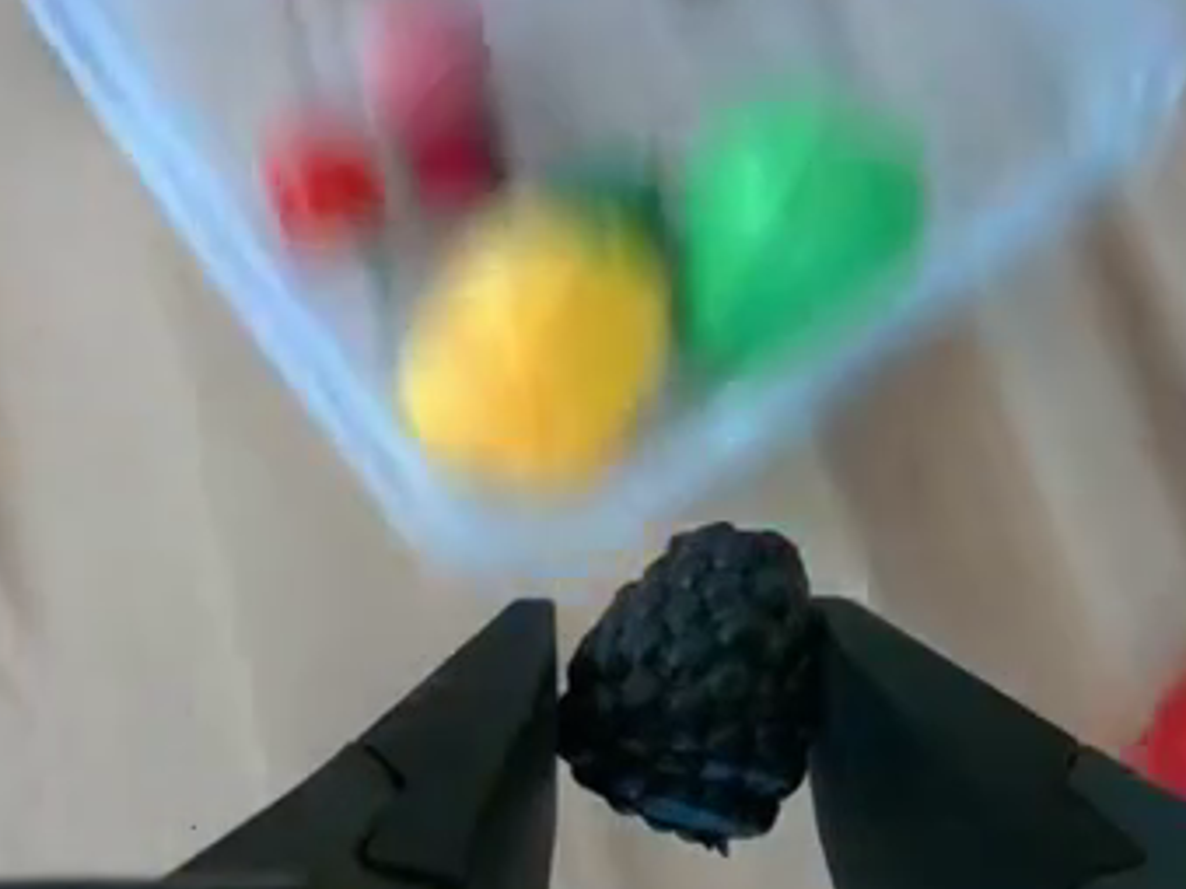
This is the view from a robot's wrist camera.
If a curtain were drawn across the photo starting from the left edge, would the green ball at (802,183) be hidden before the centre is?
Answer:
no
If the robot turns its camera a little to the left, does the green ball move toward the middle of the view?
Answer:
no
